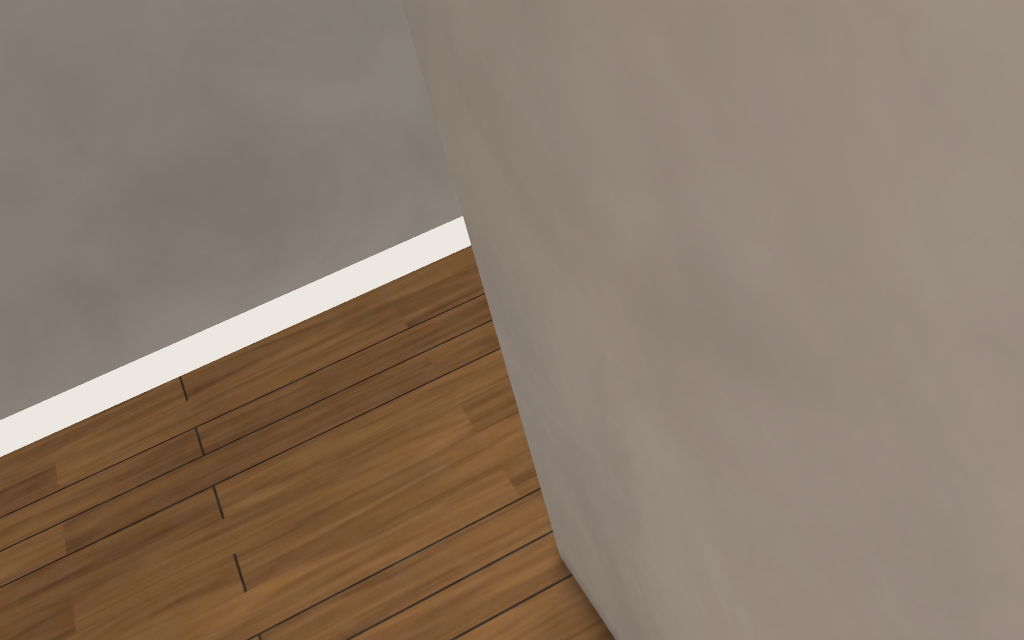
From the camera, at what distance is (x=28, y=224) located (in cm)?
230.5

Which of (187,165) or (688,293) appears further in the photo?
(187,165)

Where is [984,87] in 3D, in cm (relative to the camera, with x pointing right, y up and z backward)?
(19.0, 9.3, -39.3)

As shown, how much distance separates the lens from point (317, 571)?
194.7 cm

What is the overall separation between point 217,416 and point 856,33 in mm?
2137

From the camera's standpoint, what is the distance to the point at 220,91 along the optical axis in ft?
7.663

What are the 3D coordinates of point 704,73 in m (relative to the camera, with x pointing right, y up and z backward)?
(0.116, 0.148, -0.590)

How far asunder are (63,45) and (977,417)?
2.144 meters

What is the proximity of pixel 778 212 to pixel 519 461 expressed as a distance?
1.527 m

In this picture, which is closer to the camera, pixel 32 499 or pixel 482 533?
pixel 482 533

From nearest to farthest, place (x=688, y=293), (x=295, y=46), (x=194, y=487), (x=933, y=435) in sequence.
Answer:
(x=933, y=435), (x=688, y=293), (x=194, y=487), (x=295, y=46)

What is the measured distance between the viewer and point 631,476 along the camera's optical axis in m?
1.140

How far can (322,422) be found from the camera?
2275 millimetres

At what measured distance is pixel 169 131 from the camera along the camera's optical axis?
2333 millimetres

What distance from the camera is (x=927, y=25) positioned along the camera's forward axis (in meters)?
0.407

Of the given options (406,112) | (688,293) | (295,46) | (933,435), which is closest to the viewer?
(933,435)

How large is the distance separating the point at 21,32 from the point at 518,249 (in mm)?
1499

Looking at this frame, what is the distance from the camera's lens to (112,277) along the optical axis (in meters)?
2.462

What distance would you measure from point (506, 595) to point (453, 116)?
3.252ft

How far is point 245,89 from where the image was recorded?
92.87 inches

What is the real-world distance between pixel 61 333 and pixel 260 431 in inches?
24.59

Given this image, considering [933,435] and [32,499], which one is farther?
[32,499]

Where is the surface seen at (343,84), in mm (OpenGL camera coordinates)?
(-423, 591, -2458)
